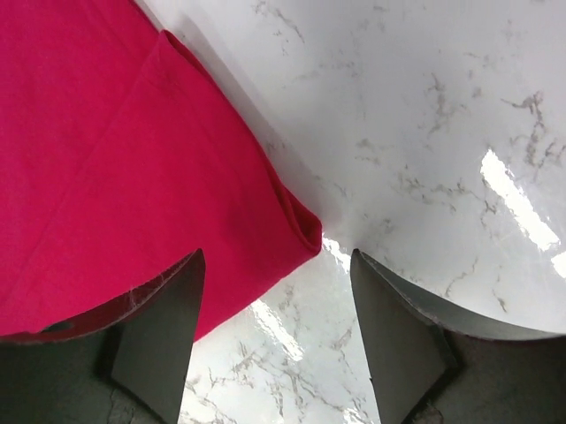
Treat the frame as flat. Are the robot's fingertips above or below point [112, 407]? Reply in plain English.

In the frame, the robot's fingertips are above point [112, 407].

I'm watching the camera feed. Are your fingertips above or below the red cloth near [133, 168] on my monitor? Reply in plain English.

The fingertips appear below the red cloth near [133, 168] in the image.

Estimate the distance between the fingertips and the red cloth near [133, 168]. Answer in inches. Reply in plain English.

roughly 4 in

